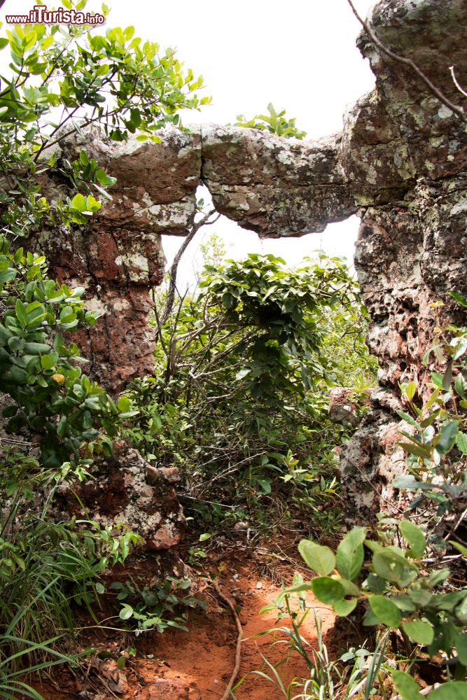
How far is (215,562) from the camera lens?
3502 mm

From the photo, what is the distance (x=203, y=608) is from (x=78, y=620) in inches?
27.2

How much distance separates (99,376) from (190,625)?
1.43m

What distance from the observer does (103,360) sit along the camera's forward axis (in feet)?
10.5

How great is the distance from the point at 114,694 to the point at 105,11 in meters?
2.84

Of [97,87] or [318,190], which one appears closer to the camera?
[97,87]

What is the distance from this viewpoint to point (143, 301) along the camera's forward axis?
3.35 meters

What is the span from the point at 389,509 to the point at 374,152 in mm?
1687

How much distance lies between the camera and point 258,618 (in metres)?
3.04

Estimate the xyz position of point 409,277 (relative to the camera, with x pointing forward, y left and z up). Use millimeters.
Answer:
(2660, -852, 351)

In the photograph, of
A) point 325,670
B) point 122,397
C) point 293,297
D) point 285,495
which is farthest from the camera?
point 285,495

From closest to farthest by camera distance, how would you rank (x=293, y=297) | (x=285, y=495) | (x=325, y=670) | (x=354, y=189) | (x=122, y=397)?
(x=122, y=397)
(x=325, y=670)
(x=354, y=189)
(x=293, y=297)
(x=285, y=495)

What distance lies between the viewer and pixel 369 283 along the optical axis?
2.83m

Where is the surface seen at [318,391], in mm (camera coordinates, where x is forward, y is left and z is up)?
(4531, -705, -344)

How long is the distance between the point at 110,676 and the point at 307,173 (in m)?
2.88

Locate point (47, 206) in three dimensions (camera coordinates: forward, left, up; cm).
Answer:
(240, 81, 63)

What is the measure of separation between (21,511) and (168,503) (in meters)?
0.75

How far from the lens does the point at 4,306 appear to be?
2.53 metres

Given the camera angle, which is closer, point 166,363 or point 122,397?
point 122,397

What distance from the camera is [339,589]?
93 centimetres

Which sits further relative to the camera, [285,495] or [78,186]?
[285,495]

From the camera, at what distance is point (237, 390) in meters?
3.93

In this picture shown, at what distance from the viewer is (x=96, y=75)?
217 centimetres
